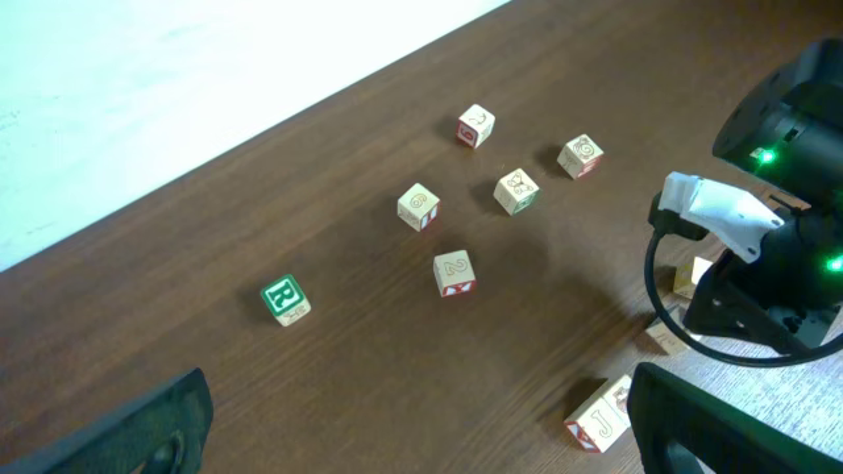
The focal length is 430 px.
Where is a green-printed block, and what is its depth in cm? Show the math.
Pixel: (285, 300)
Edges: (271, 310), (301, 291)
Span in pixels = √((301 - 271)² + (310 - 291)²) = 36 px
Actual span ≈ 3.0 cm
Distance = focal length × actual span / span in pixels = 430 × 3.0 / 36 = 35.8 cm
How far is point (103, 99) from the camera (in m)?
0.351
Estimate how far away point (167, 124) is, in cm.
40.6
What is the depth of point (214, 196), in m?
0.448
